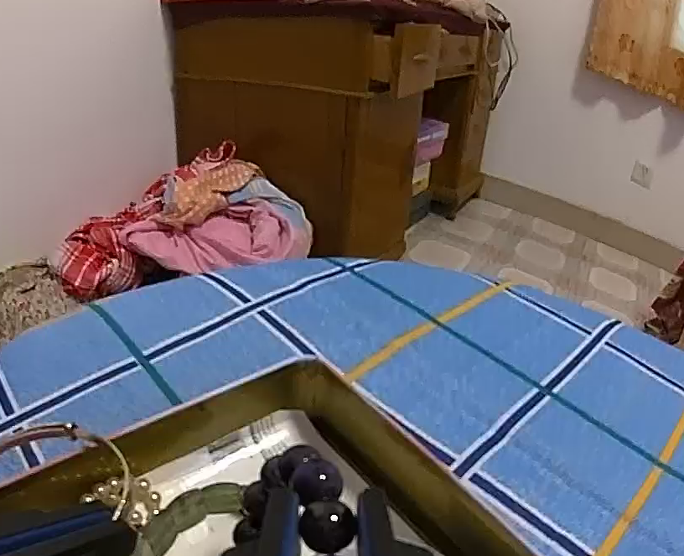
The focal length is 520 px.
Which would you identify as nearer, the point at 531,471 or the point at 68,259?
the point at 531,471

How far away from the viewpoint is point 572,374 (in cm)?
28.2

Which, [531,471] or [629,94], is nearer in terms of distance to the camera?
[531,471]

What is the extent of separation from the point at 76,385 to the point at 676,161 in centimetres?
213.3

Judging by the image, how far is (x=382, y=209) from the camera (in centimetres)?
134.5

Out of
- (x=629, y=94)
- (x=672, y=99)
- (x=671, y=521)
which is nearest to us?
(x=671, y=521)

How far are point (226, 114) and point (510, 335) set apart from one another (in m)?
1.117

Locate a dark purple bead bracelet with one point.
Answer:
(329,524)

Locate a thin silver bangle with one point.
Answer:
(57, 429)

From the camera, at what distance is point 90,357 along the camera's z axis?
0.260 metres

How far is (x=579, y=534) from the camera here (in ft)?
0.625

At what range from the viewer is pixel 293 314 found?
308mm

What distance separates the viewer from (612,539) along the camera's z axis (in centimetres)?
18.7

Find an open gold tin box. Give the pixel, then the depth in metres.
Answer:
(422, 465), 0.181 metres

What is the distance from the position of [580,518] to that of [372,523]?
6.12 inches

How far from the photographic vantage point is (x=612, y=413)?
0.837ft

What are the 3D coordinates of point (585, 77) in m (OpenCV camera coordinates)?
(0.948, -0.830, 1.767)

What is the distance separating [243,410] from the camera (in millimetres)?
214

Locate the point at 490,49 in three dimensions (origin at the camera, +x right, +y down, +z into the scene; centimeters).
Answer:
(54.3, -86.1, 171.8)

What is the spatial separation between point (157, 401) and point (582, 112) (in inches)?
80.82
